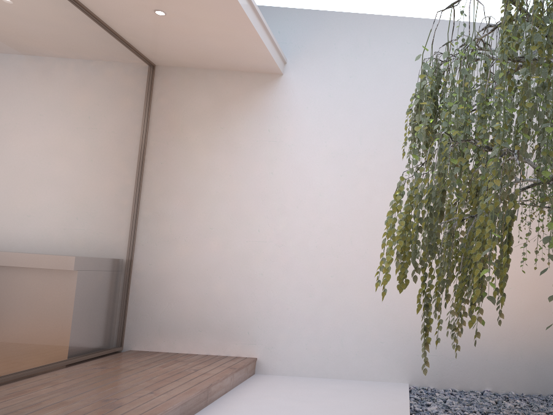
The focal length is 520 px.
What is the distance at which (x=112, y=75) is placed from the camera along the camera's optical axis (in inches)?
176

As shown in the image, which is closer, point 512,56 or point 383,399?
point 512,56

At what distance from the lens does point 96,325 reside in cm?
444

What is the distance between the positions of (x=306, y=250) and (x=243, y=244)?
54 centimetres

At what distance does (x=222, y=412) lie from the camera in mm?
3326

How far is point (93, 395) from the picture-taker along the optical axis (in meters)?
3.22

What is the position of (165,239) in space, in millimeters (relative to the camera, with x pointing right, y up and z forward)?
(-909, -281, 4837)

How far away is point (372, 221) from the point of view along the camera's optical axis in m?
4.43

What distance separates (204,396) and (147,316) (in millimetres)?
1512

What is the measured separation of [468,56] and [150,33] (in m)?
3.23

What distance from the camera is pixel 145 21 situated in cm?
418

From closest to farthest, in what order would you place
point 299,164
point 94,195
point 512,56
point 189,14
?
point 512,56 → point 189,14 → point 94,195 → point 299,164

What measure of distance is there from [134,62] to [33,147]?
1.36 meters

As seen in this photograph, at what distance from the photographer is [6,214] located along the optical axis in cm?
353

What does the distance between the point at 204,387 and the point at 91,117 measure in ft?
6.97

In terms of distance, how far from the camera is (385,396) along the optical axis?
12.3ft

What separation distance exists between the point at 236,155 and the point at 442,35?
2.08 m

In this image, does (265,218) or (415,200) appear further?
(265,218)

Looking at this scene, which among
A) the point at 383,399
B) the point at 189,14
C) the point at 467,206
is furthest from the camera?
the point at 189,14

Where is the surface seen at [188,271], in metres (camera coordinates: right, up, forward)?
(-0.71, -0.56, 4.75)

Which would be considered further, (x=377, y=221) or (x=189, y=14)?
(x=377, y=221)

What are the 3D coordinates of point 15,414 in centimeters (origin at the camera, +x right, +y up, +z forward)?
(-120, -101, 285)

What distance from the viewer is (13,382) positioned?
3.62 m
